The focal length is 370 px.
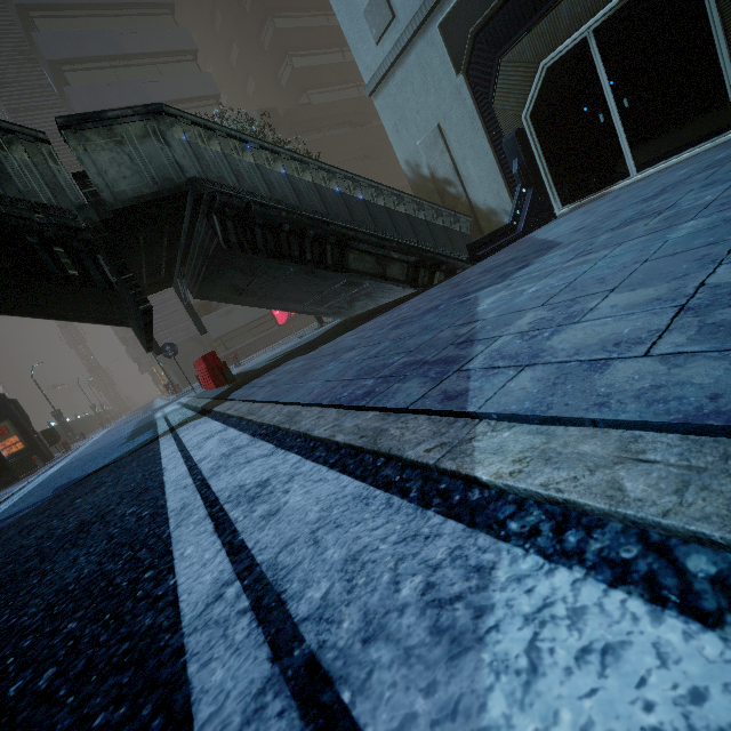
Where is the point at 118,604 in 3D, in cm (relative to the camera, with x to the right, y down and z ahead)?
(-93, 90, 137)

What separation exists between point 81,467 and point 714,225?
9562mm

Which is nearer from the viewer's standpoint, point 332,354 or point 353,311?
point 332,354

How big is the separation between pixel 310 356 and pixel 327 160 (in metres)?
29.0

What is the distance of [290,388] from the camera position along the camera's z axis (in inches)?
151

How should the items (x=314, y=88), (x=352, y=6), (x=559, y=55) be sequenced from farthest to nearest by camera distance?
1. (x=314, y=88)
2. (x=352, y=6)
3. (x=559, y=55)

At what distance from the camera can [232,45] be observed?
34219 millimetres

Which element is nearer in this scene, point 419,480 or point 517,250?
point 419,480

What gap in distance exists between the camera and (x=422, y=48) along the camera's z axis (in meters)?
9.99

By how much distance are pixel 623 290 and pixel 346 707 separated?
2.02m

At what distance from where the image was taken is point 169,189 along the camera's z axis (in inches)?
203

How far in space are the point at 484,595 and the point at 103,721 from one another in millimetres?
959

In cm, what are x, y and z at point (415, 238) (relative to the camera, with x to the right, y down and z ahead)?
(101, -259, 742)

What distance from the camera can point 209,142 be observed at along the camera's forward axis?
18.1ft

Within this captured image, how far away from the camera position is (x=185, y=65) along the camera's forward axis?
981 inches

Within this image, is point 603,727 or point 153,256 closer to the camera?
point 603,727

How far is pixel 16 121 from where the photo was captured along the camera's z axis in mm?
22297

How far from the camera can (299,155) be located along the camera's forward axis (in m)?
6.05

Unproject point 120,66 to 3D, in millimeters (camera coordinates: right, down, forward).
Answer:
(-15344, -18706, 22891)

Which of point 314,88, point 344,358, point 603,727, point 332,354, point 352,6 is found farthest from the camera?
point 314,88

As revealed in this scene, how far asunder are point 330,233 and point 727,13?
24.4 feet

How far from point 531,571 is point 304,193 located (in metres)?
6.61

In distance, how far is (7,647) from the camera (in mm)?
1473
